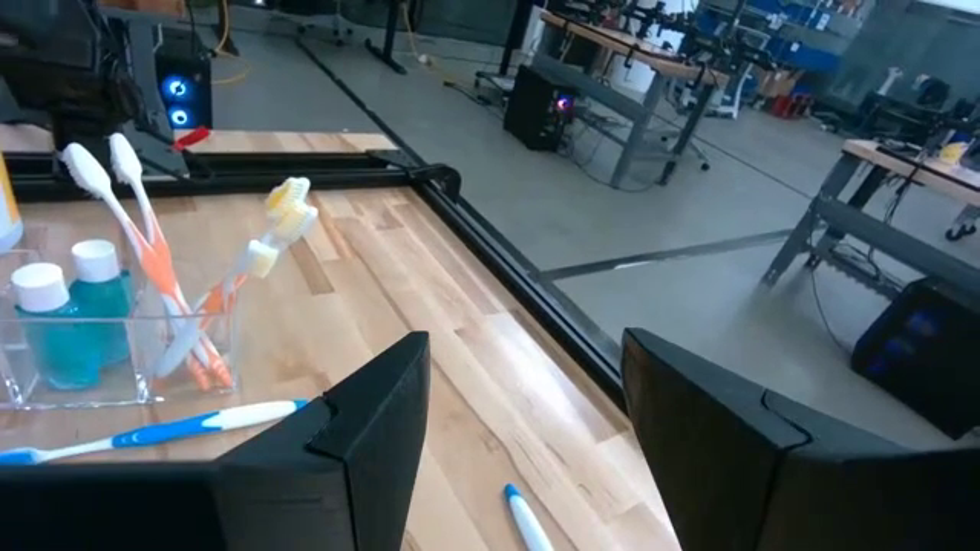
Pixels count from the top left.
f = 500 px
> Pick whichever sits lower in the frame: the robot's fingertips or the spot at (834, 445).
the spot at (834, 445)
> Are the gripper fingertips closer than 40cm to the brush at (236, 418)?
yes
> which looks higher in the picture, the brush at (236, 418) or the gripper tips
the gripper tips
